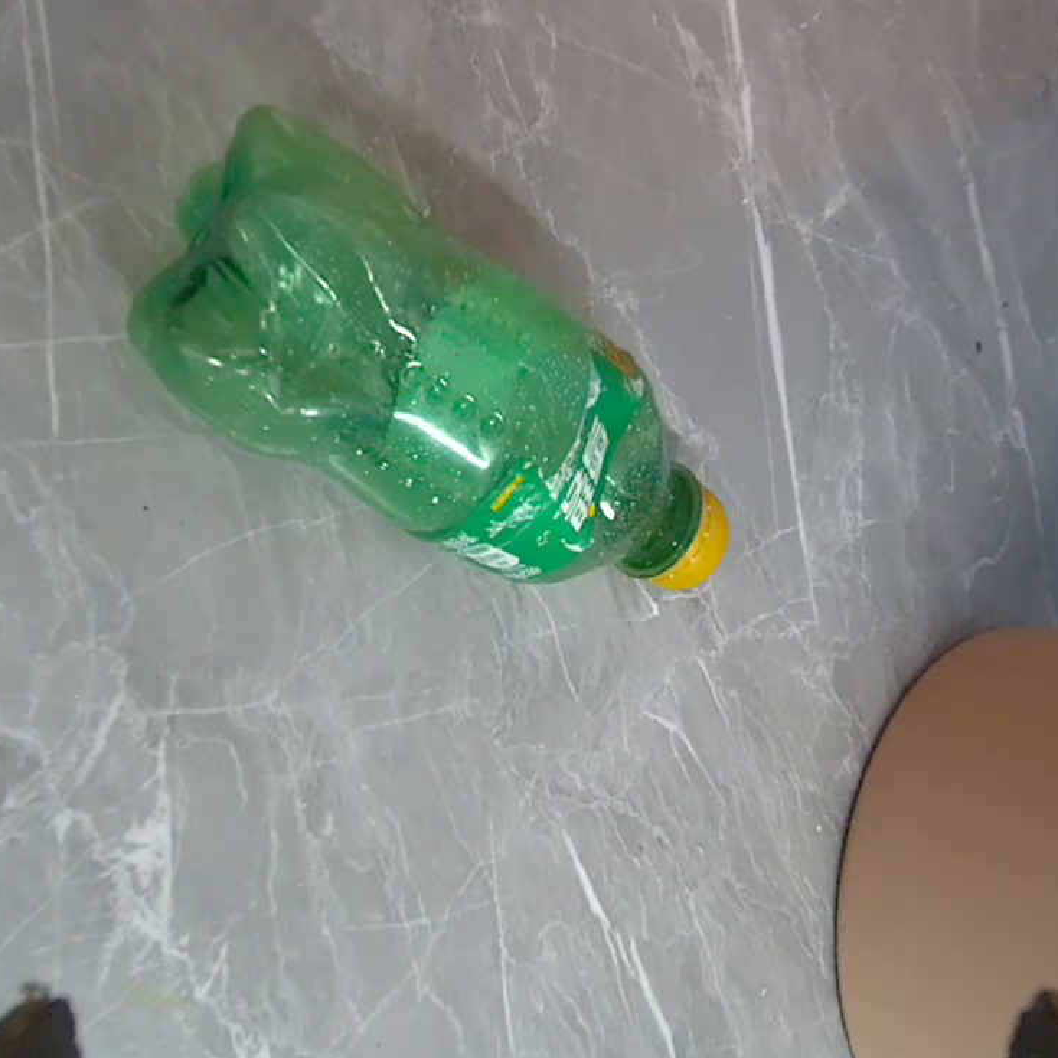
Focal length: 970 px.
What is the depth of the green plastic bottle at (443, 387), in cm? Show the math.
Real size ≈ 5.5 cm
Endpoints: (363, 497), (522, 281)
Size in pixels = √((522 − 363)² + (497 − 281)²) = 268 px
Depth = focal length × real size / size in pixels = 970 × 5.5 / 268 = 19.9 cm
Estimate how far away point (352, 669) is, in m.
0.244
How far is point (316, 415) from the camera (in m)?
0.189
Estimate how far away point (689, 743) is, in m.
0.300
